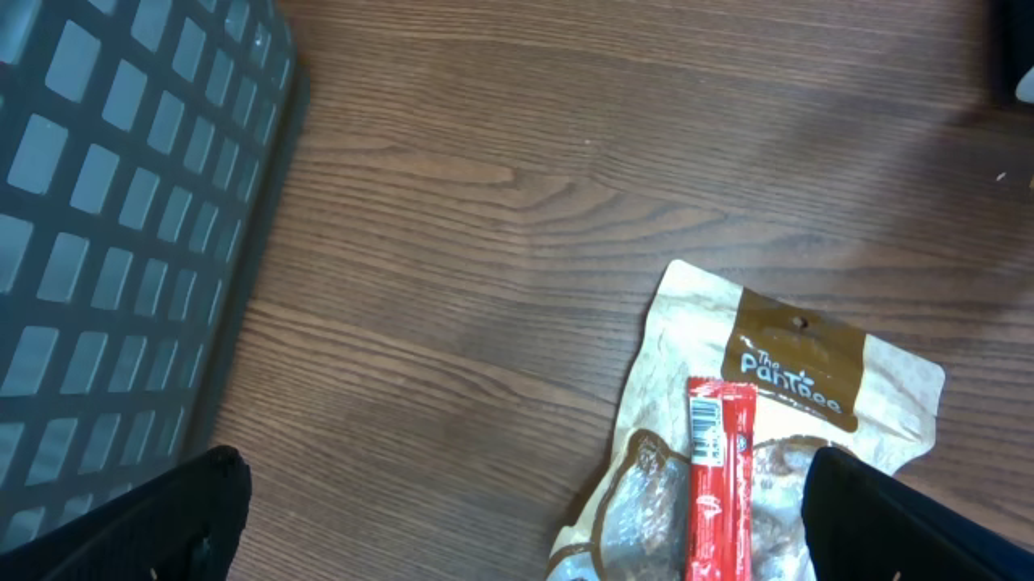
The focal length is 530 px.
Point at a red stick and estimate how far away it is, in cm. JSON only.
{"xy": [722, 402], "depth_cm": 26.1}
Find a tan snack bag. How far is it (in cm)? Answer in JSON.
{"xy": [849, 389], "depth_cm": 27.1}
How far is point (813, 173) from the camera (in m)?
0.31
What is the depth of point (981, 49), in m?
0.31
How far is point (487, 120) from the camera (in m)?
0.35
